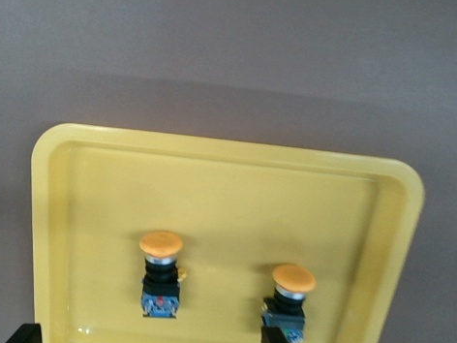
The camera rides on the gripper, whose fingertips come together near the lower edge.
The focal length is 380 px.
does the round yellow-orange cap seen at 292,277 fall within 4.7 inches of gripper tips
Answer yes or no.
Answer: no
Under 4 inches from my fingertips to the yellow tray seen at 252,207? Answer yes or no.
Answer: no
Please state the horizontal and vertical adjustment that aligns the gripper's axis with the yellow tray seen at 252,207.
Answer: right: 3.1 inches and up: 1.2 inches
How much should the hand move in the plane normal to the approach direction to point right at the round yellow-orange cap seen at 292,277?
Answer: right: 4.6 inches and down: 1.3 inches
